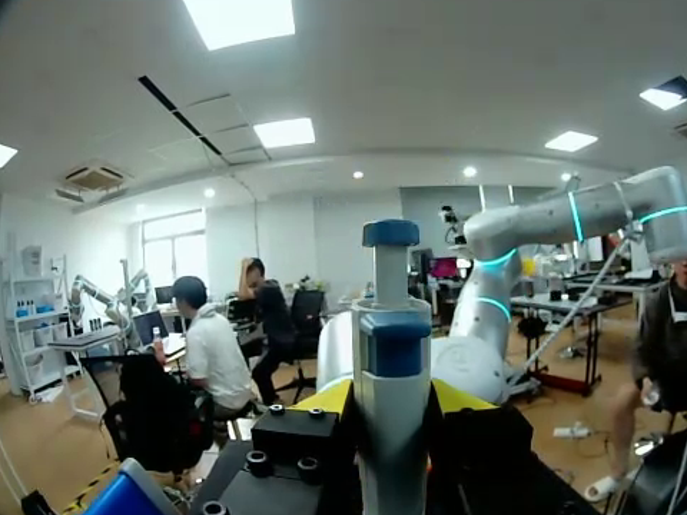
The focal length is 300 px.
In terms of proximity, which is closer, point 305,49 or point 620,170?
point 305,49

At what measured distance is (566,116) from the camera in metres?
2.46

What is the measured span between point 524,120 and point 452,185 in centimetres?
275.3

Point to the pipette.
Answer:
(390,341)

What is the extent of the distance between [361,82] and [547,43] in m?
1.51

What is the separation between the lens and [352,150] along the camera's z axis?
12.429ft

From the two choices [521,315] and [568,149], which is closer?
[568,149]

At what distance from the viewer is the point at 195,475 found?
4.475 ft

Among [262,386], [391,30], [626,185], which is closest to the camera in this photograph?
[626,185]

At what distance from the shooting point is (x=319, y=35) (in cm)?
157.7

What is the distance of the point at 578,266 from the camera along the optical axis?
4010mm

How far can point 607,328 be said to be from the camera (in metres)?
2.84

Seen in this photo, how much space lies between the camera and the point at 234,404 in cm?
161.7

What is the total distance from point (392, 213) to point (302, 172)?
195.9cm

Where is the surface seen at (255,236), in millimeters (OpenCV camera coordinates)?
(-1555, -366, 5193)

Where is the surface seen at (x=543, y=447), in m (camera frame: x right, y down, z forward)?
(1.136, 1.136, 1.245)

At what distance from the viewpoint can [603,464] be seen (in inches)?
33.80

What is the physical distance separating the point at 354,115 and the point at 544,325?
3.65 meters
